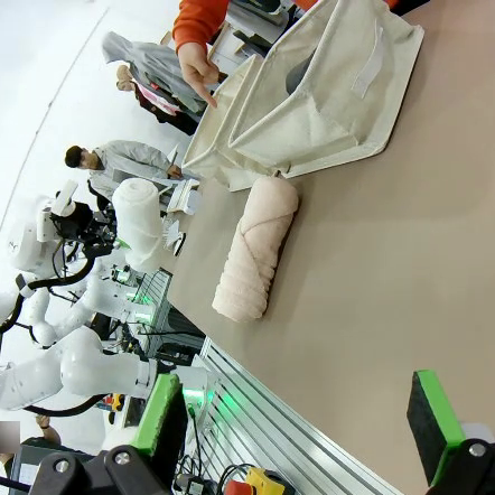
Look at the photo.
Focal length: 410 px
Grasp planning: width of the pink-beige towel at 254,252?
About 0.074 meters across.
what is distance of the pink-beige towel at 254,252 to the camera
The pink-beige towel at 254,252 sits about 0.569 meters away.
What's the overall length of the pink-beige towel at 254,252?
close to 0.215 meters
